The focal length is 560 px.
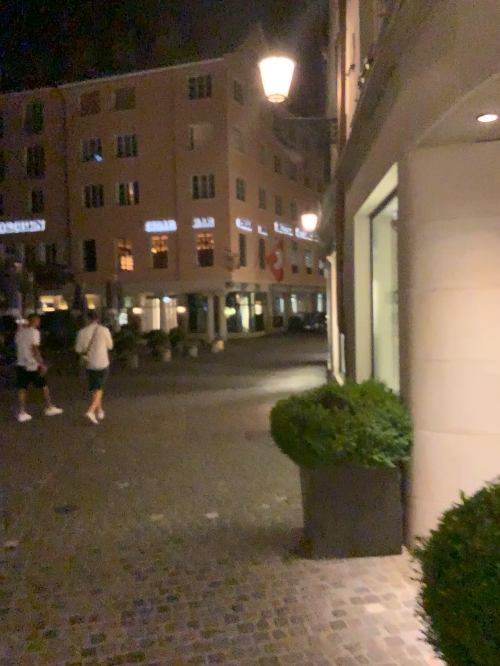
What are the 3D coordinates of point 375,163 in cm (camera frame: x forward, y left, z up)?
(450, -101, 130)

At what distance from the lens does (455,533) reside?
1.47m

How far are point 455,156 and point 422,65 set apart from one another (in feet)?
2.10

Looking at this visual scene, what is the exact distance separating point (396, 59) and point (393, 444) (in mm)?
2513

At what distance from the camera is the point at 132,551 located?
3934 millimetres

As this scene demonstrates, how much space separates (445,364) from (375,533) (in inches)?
47.8

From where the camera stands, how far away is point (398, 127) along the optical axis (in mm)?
3641

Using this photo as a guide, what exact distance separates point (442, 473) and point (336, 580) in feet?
3.19

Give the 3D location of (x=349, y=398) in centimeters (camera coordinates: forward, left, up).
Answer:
(375, -67, -48)

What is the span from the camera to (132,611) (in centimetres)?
315

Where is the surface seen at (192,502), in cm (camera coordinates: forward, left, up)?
(488, 49, -154)

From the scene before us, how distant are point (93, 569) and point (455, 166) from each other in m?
3.49

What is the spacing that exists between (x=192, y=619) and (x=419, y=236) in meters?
2.64

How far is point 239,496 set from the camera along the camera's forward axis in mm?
4957

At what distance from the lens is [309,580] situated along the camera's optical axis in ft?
11.1

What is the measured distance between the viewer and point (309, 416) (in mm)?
3713

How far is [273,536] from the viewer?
406cm

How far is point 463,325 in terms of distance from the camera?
3.56 metres
